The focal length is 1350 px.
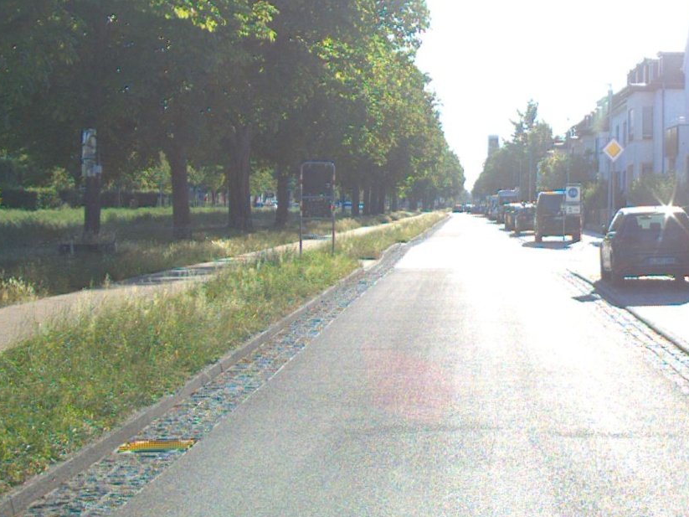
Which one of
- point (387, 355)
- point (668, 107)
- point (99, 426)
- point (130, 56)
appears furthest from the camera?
point (668, 107)

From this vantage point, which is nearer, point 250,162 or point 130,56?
point 130,56

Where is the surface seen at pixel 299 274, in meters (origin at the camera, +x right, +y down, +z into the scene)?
(-0.80, 0.27, 24.66)

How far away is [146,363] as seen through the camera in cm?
1160

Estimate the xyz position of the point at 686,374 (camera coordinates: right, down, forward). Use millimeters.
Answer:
(3342, 1083, 12997)

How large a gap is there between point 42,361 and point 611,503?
5871 millimetres

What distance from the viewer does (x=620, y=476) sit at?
789 cm

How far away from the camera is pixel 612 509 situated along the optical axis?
23.0 ft

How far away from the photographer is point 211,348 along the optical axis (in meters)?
13.4

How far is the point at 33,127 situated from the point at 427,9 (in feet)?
50.8

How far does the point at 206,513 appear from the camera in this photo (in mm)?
7131

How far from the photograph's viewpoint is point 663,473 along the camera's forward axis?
803 cm

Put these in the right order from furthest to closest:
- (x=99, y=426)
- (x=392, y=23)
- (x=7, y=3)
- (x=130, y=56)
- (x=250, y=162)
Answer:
(x=250, y=162) > (x=392, y=23) > (x=130, y=56) > (x=7, y=3) > (x=99, y=426)

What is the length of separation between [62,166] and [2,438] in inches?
1207

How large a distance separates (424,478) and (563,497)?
0.89m

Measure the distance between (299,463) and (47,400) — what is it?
8.13 ft

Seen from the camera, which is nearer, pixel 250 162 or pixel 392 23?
pixel 392 23

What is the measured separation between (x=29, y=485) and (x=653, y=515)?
3340 millimetres

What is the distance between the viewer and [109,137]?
3661 centimetres

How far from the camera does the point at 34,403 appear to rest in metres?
9.18

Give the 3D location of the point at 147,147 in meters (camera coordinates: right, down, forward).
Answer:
(-4.98, -2.70, 35.16)

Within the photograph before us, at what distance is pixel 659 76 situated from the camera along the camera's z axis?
229 ft
